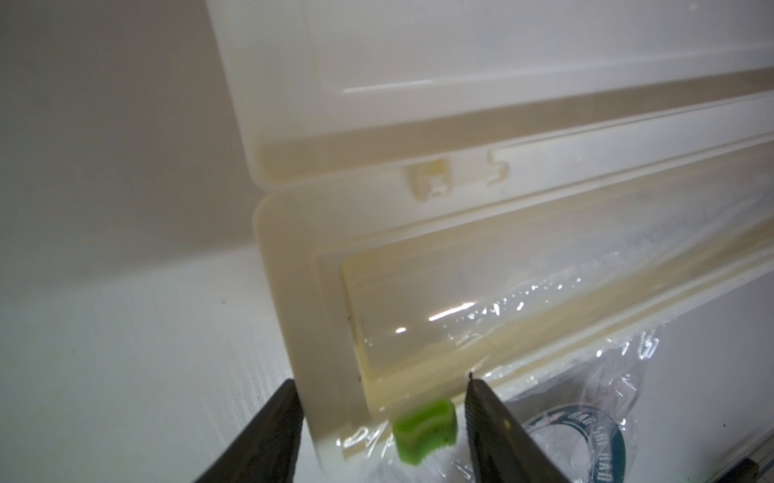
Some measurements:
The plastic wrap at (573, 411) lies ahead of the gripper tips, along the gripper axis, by 86 mm.
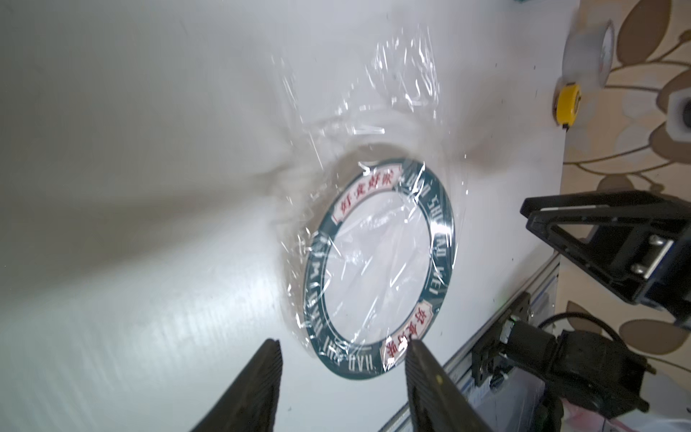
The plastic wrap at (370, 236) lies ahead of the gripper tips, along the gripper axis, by 116 mm.
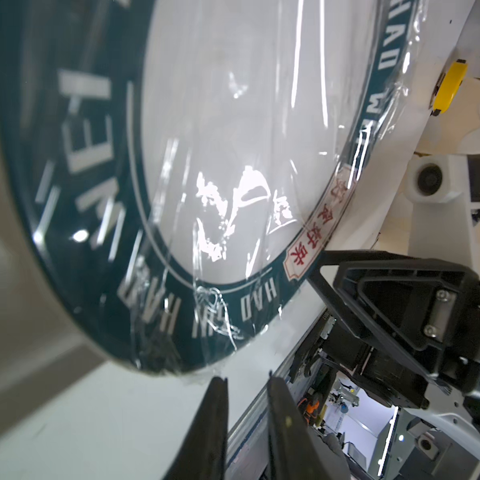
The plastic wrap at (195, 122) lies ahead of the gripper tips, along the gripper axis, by 8 mm.
